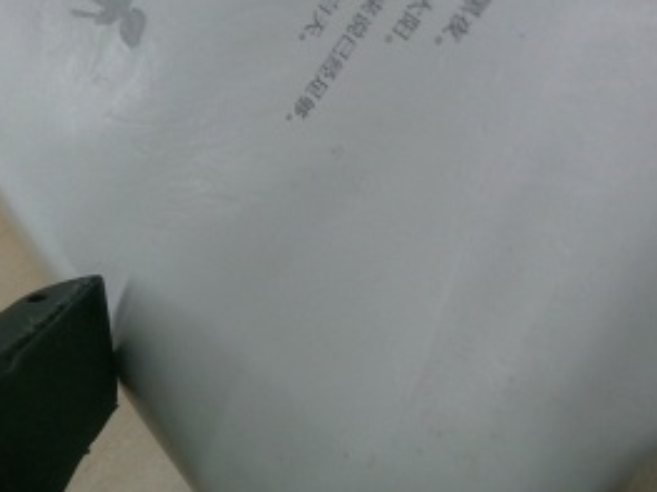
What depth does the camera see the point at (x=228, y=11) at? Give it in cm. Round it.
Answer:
Roughly 9 centimeters from the viewpoint.
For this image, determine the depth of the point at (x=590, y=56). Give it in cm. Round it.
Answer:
It's roughly 6 centimeters from the lens.
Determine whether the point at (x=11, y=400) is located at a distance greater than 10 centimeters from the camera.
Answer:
no
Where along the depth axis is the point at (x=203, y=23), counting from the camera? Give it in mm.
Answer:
Close to 87 millimeters.
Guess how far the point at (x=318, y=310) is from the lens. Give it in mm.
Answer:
Its depth is about 74 millimeters.
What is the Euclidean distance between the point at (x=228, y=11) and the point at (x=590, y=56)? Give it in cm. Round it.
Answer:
Best guess: 5 centimeters.
